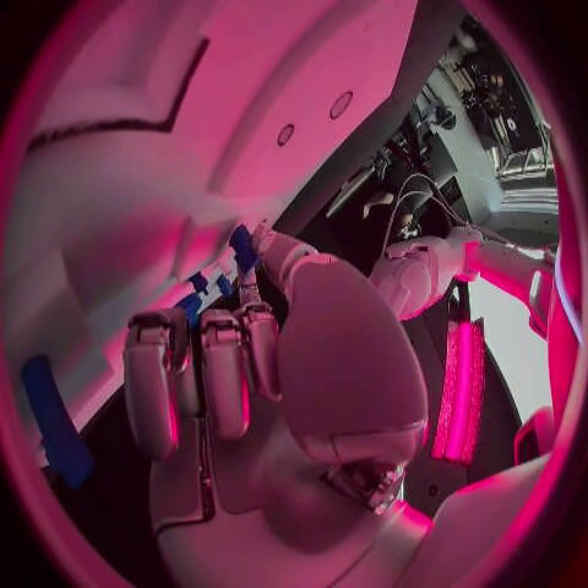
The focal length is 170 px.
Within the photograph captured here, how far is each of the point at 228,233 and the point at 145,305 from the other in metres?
0.083

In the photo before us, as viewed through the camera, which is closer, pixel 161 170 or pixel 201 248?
pixel 161 170

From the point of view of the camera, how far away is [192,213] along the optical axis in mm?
82

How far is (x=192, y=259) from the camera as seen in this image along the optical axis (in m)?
0.106

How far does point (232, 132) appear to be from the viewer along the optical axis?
2.38 inches

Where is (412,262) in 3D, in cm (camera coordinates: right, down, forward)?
(19.1, -3.9, 21.5)

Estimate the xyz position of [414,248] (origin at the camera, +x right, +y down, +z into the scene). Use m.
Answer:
(0.217, -0.064, 0.235)

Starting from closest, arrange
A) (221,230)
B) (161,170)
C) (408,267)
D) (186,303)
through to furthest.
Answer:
(161,170)
(221,230)
(186,303)
(408,267)

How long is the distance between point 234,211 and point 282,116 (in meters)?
0.064

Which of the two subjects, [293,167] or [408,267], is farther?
[408,267]

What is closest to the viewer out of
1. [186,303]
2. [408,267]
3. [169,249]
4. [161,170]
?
[161,170]

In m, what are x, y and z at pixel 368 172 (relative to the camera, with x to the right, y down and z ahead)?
(0.685, -0.857, 1.202)

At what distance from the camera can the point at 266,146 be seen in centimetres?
7.6

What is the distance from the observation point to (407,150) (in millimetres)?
400

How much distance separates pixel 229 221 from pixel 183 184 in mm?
53

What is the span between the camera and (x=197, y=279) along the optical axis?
140mm

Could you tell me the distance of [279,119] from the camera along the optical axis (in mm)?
64

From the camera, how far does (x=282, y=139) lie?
80 mm

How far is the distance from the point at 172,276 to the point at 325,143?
0.164 metres

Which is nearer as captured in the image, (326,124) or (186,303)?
(326,124)

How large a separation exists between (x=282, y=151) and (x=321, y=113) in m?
0.034

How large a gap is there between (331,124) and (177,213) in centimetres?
12.2

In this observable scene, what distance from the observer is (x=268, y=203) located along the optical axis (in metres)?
0.150
